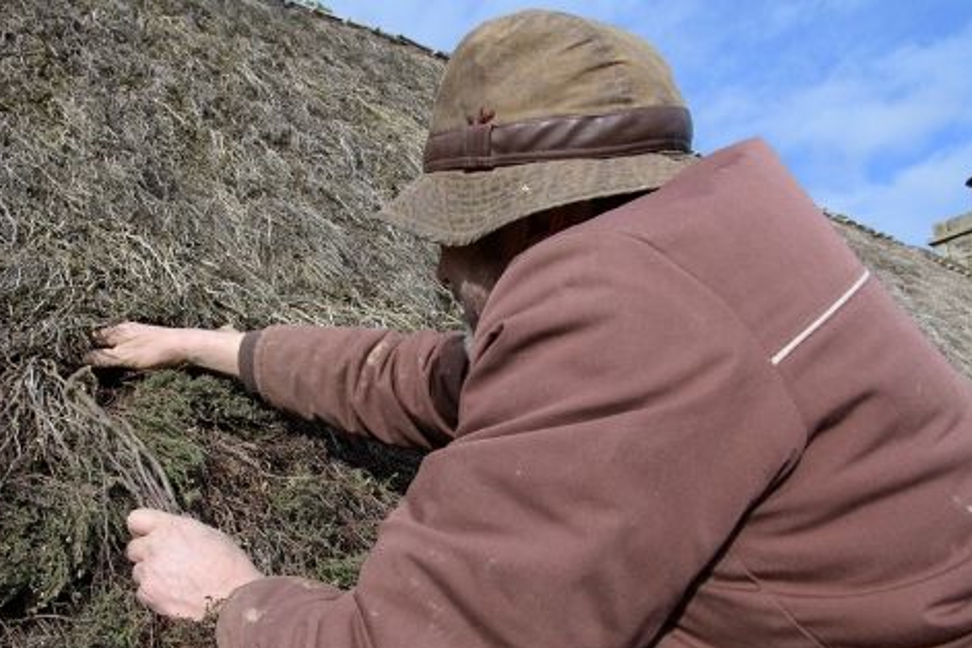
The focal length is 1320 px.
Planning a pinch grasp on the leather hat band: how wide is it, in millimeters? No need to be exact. 33 mm
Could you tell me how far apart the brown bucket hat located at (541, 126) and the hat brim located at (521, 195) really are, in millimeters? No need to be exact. 64 mm
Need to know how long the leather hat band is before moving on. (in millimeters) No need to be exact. 225 mm
